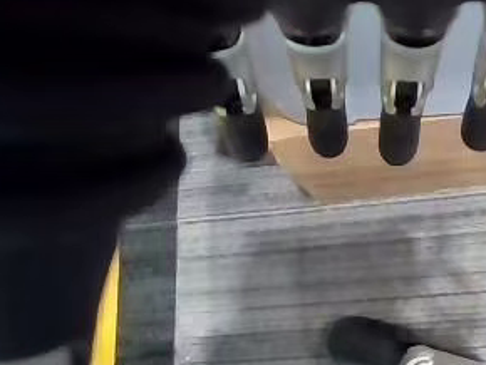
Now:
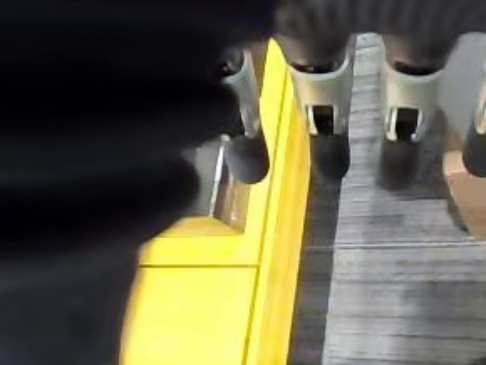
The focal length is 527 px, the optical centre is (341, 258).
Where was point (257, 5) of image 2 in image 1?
on the gripper
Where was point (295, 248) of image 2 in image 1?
hidden
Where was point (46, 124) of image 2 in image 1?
on the gripper
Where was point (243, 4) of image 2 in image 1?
on the gripper
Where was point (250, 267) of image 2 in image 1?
hidden
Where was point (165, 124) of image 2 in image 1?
on the gripper
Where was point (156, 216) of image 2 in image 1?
on the gripper
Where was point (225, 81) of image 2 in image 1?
on the gripper
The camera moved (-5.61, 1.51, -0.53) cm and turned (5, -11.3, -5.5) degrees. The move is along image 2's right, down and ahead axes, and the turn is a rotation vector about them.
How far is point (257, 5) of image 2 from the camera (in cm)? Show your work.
In image 1: it moves with the camera, so can't triangulate
Depth by eye ≈ 6.6 cm
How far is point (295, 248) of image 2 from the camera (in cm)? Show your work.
In image 1: hidden, so can't triangulate
Depth by eye ≈ 45.8 cm
